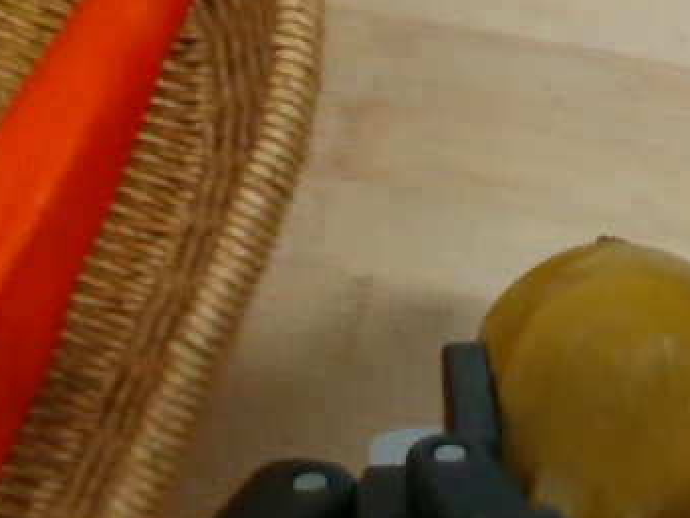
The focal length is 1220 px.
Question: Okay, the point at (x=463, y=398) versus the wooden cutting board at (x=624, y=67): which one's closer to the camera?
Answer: point at (x=463, y=398)

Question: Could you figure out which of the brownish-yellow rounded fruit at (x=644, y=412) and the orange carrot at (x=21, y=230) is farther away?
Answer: orange carrot

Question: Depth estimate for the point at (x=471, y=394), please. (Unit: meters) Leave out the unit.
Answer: 0.174

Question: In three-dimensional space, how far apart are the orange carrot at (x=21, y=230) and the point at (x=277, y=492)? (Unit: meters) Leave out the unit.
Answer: 0.181

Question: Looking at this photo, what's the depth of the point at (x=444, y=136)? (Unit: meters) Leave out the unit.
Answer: 0.329

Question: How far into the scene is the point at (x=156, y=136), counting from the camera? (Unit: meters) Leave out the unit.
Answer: 0.337

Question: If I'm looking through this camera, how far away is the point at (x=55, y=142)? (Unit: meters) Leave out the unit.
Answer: 0.308

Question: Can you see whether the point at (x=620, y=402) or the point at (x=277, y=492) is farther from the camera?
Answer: point at (x=620, y=402)

